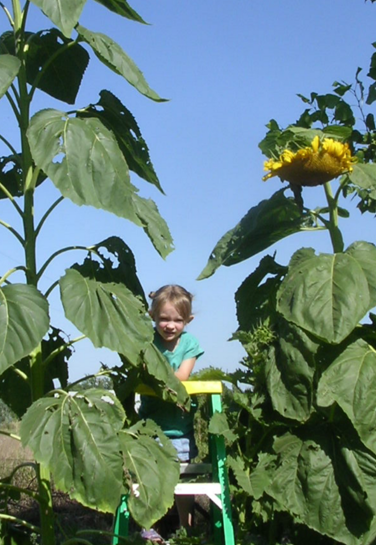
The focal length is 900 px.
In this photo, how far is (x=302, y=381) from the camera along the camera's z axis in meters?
3.05

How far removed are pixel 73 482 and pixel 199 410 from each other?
1293mm

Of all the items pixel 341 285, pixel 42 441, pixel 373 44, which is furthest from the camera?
pixel 373 44

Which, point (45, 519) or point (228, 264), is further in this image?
point (228, 264)

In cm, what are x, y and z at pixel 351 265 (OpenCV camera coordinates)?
(52, -2, 297)

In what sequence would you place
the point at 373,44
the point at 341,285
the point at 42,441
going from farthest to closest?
the point at 373,44, the point at 341,285, the point at 42,441

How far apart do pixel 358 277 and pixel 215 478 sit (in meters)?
0.95

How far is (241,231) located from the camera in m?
3.37

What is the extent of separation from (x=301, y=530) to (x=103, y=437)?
1191 millimetres

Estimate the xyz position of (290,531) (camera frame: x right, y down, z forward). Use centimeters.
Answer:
(37, 94, 344)

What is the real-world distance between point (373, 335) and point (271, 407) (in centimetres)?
44

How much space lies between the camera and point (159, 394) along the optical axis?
2866mm

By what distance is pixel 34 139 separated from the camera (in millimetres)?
2434

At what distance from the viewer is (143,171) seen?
9.26ft

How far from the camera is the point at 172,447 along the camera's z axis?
2623mm

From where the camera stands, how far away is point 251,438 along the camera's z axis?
3.24 metres

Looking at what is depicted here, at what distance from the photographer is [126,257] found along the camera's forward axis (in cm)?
285

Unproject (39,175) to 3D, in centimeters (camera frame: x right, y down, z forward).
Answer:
(-46, -30, 278)

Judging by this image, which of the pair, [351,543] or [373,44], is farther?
[373,44]

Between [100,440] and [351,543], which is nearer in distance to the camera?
[100,440]

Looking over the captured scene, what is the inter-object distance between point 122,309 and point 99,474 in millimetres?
477

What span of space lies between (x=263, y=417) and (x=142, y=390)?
546 millimetres

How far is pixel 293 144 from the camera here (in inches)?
127
